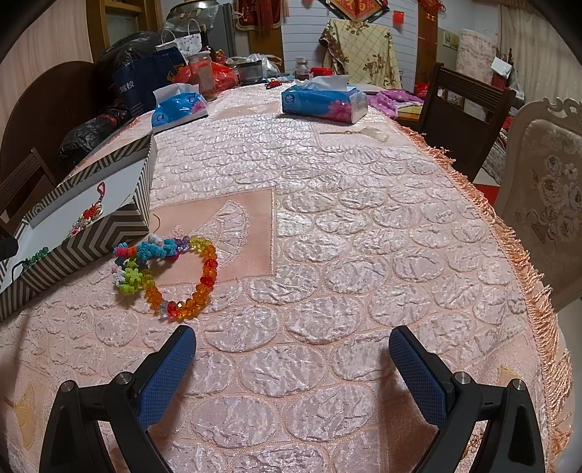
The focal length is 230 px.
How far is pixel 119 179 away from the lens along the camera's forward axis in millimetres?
282

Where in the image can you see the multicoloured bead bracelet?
[172, 273]

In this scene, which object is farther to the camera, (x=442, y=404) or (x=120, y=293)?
(x=120, y=293)

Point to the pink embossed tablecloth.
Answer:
(362,238)

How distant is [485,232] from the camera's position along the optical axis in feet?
0.536

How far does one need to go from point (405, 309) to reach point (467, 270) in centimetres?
6.8

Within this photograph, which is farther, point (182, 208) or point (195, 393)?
point (182, 208)

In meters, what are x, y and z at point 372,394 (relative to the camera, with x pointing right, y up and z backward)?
(0.041, -0.076, -0.091)

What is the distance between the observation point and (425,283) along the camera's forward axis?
0.440ft

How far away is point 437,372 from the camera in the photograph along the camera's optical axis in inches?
2.43

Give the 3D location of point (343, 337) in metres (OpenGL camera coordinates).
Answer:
(0.028, -0.054, -0.115)

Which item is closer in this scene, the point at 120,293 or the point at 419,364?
the point at 419,364

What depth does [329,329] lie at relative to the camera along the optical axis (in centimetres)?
11.8

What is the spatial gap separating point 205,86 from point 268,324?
76.8 centimetres

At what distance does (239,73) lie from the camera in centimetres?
68.0

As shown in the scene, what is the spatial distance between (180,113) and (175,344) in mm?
511

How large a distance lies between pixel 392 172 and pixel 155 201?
10.06 inches

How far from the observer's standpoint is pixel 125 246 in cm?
15.1

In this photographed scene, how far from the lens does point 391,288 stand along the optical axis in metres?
0.134
